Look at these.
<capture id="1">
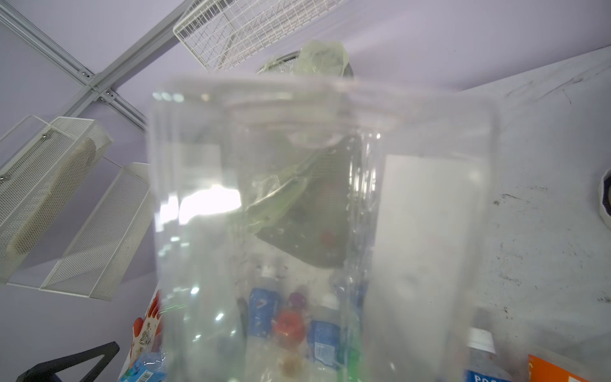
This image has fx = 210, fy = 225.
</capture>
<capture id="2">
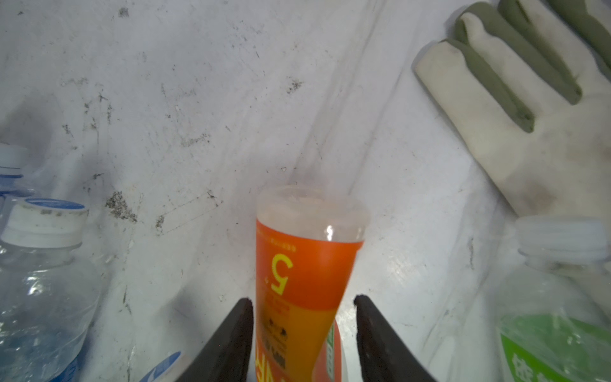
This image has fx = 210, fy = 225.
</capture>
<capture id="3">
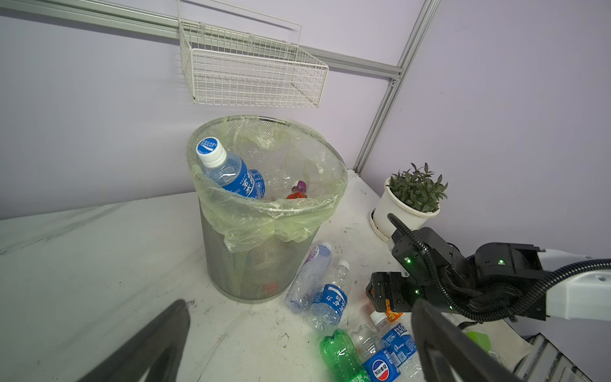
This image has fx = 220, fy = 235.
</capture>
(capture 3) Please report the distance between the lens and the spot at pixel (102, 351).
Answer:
34.9 cm.
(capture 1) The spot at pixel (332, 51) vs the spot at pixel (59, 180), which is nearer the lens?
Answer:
The spot at pixel (332, 51), I think.
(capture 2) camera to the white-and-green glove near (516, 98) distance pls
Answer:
Its depth is about 14.3 cm.
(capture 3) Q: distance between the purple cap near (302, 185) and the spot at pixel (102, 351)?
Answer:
It's about 41.9 cm.
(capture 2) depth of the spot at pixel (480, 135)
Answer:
The spot at pixel (480, 135) sits about 14.6 cm away.
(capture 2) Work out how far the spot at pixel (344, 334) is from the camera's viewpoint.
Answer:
About 15.0 cm from the camera.
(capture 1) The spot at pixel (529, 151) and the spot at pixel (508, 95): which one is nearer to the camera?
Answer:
The closer one is the spot at pixel (529, 151).
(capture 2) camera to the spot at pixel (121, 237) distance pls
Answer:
Approximately 15.9 cm.
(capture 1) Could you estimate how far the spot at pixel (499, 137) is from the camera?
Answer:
I'd say 40.1 cm.
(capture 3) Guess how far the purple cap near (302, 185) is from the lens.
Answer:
Looks like 45.8 cm.
